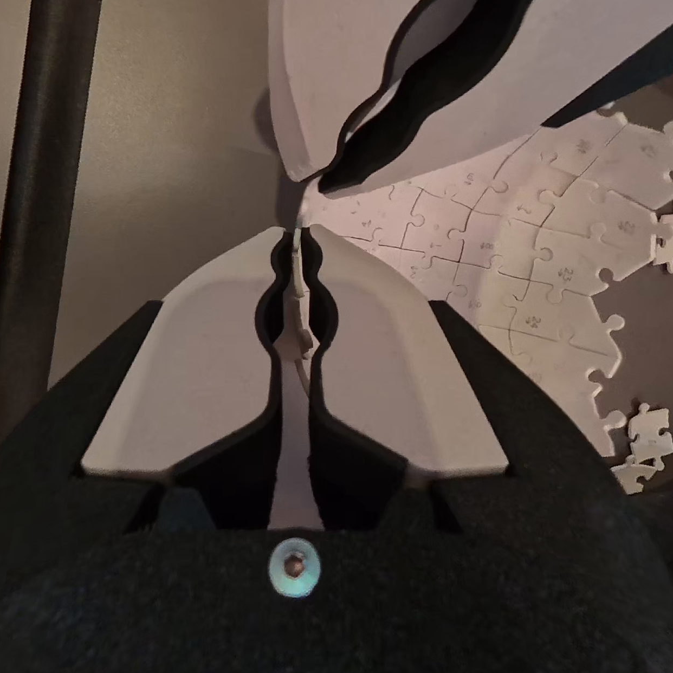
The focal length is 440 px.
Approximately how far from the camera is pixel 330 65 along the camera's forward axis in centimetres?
7.7

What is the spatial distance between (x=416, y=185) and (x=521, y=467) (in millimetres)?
138

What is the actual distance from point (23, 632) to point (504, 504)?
0.189ft

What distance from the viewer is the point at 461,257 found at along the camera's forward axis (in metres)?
0.195

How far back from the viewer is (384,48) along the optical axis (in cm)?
7.4

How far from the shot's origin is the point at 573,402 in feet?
0.580

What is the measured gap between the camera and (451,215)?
18.7 cm

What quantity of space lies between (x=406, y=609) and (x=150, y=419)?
0.145 feet

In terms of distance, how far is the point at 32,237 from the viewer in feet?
0.506

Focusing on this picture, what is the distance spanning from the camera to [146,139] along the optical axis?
0.515 ft

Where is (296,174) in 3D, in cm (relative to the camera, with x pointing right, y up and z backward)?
(-1.1, 4.5, -11.4)

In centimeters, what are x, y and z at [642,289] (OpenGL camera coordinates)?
(16.6, 2.9, -25.2)

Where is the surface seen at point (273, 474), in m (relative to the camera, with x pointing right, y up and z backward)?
(-0.030, -0.059, -0.208)

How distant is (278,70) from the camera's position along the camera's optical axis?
81 mm

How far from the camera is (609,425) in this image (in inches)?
7.70
